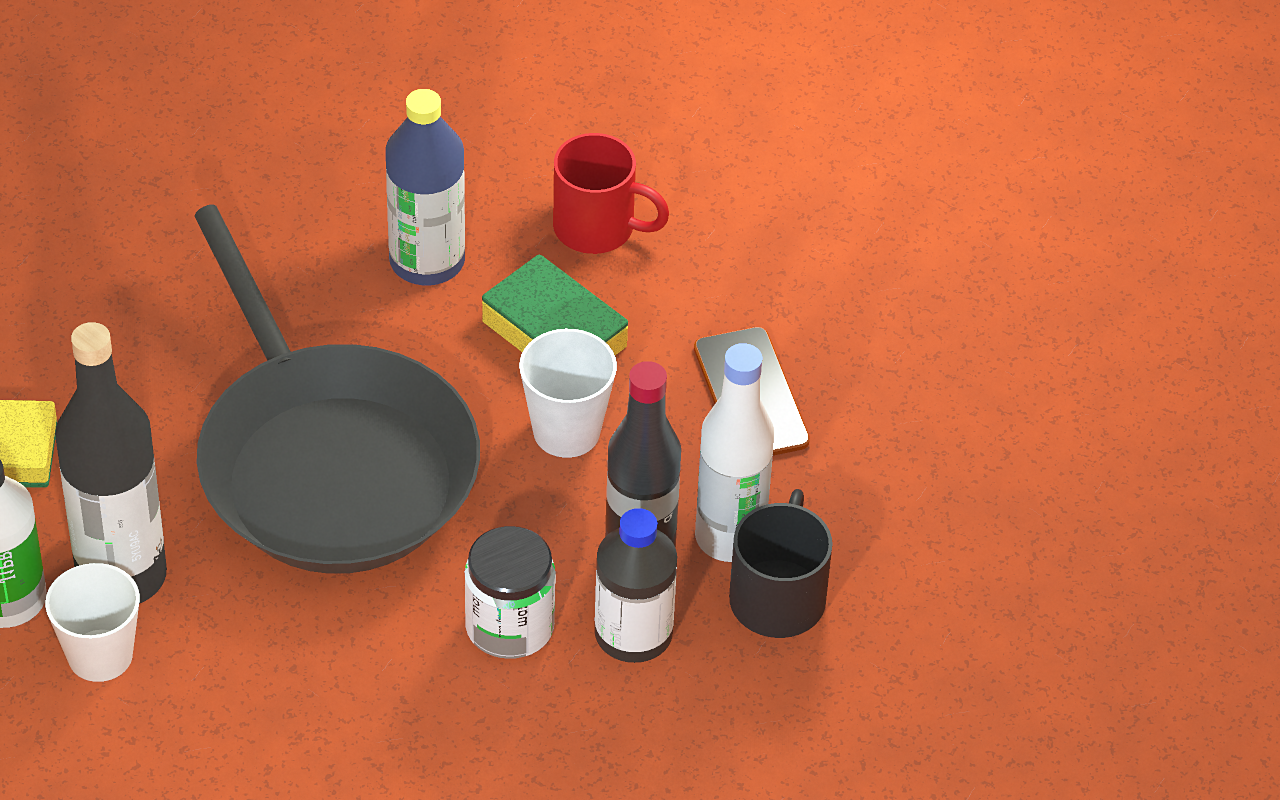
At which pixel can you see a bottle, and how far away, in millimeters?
(109, 469), 2952 millimeters

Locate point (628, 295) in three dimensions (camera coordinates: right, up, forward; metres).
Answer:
(-0.010, 0.094, 3.329)

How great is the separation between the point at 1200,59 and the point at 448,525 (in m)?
0.906

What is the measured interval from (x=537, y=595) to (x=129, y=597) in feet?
1.093

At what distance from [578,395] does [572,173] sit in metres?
0.247

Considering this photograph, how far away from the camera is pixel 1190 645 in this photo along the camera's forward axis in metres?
3.098

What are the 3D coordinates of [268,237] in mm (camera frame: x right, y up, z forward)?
(-336, 147, 3362)

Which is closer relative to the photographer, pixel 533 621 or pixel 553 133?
pixel 533 621

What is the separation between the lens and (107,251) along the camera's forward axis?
10.977 ft

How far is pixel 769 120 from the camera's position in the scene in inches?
136.78

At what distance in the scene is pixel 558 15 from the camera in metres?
3.556

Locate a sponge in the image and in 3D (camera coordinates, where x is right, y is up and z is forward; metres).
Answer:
(549, 307), at (-0.080, 0.081, 3.272)

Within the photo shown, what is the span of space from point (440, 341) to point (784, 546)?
0.383 meters

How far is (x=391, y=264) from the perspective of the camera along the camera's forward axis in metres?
3.340

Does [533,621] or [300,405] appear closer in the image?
[533,621]

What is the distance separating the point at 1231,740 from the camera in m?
3.037

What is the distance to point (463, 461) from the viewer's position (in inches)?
124.74

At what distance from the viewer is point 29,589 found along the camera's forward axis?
3.054 m
